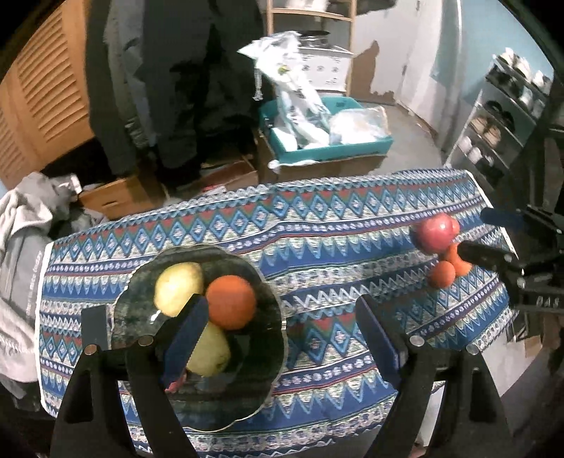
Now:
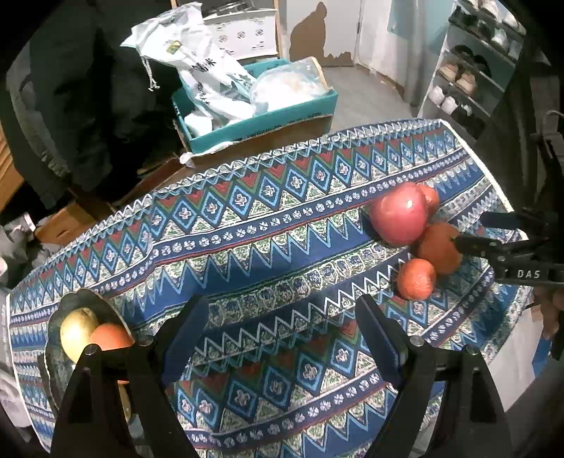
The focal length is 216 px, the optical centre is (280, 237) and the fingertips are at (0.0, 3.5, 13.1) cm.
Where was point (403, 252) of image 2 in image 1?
[434, 259]
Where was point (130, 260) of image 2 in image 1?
[242, 232]
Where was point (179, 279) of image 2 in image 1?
[300, 249]
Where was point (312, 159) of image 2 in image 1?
[383, 188]
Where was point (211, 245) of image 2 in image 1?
[320, 231]
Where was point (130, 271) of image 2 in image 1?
[243, 240]
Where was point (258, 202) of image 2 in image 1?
[349, 209]
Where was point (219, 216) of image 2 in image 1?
[324, 213]
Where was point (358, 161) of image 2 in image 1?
[410, 195]
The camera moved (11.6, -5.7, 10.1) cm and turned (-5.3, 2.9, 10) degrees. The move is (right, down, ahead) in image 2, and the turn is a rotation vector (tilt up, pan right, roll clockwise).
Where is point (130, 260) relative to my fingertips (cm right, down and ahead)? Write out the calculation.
Same point in image 1: (242, 232)
Lens distortion: too large to triangulate
Depth: about 22.9 cm
Right of the camera: about -19.4 cm
Down from the camera: about 3.0 cm
Offset = (right, down, depth) - fingertips = (-19.4, 3.0, 22.9) - (0.0, 3.5, 13.1) = (-19.4, -0.5, 9.8) cm
Between the fingers? no
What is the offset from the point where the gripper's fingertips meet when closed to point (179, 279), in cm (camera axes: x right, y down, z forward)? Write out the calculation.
Same point in image 1: (300, 249)
Lens distortion: too large to triangulate
Depth: about 20.1 cm
Right of the camera: about -10.3 cm
Down from the camera: about 4.3 cm
Offset = (right, down, depth) - fingertips = (-10.3, 4.3, 20.1) - (0.0, 3.5, 13.1) = (-10.3, 0.8, 7.0) cm
Between the fingers? no
